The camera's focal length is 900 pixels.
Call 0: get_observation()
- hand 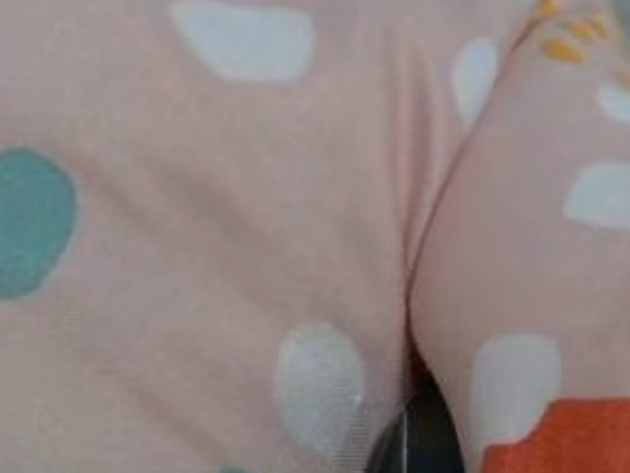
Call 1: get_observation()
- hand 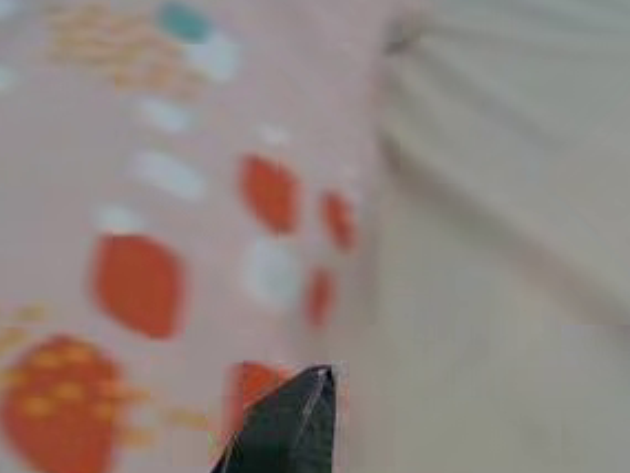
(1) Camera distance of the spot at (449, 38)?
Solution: 641 mm.
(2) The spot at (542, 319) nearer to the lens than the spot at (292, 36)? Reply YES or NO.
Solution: YES
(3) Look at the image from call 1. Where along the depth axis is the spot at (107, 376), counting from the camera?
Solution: The spot at (107, 376) sits about 231 mm away.
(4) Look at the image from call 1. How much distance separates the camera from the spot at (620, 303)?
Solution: Roughly 388 mm from the viewpoint.
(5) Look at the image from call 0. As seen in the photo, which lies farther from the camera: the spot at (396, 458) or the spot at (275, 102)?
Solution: The spot at (275, 102) is the farther one.
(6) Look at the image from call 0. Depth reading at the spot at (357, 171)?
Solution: Close to 104 mm.
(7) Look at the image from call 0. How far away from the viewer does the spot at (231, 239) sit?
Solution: It's roughly 94 mm from the lens.
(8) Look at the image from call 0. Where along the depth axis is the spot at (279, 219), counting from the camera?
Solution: It's roughly 97 mm from the lens.
